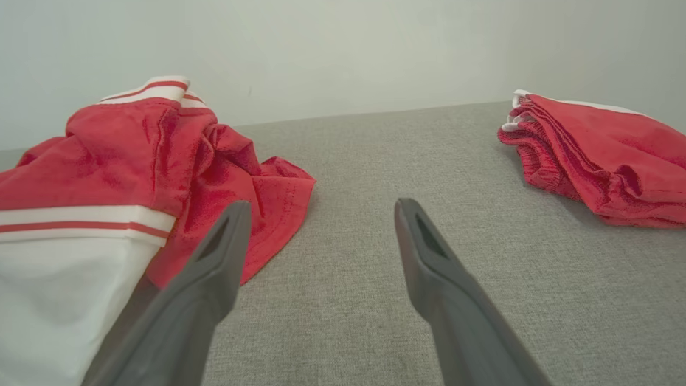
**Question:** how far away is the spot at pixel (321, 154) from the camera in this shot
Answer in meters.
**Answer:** 0.357 meters

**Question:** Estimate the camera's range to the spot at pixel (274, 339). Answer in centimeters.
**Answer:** 19.1 centimeters

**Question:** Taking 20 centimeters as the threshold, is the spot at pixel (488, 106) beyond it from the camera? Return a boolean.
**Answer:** True

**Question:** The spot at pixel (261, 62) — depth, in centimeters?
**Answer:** 58.5 centimeters

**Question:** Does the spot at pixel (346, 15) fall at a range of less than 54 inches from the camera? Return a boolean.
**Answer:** True

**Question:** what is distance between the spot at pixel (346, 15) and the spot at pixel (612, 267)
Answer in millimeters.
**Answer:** 491 millimeters

